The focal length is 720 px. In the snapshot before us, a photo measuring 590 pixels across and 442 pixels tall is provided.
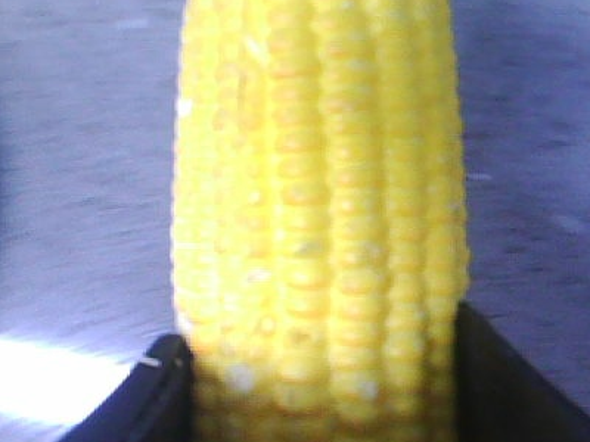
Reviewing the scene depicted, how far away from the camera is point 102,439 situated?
0.09 meters

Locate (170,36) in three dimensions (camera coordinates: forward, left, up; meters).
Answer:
(0.238, 0.041, 0.061)

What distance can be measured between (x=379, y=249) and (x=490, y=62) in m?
0.15

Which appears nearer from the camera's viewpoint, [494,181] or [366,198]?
[366,198]

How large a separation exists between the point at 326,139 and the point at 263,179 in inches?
0.41

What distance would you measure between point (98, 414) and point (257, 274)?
0.03 m

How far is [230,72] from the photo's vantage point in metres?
0.10

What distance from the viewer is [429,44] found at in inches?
4.17

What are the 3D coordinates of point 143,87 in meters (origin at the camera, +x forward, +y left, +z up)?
(0.238, 0.049, 0.044)

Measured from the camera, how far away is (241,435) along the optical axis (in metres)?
0.10

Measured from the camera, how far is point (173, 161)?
236 mm

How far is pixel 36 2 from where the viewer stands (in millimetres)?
241

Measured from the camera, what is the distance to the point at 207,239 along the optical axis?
0.10 m

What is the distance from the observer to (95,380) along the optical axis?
235 millimetres

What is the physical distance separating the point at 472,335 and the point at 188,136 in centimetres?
5.2

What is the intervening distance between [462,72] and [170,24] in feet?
0.32

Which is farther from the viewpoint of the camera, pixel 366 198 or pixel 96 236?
pixel 96 236

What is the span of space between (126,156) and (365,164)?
153mm

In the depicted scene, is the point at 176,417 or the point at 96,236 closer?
the point at 176,417

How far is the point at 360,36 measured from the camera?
101 mm

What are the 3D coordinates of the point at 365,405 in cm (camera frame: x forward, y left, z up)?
(9.8, -0.9, -2.5)
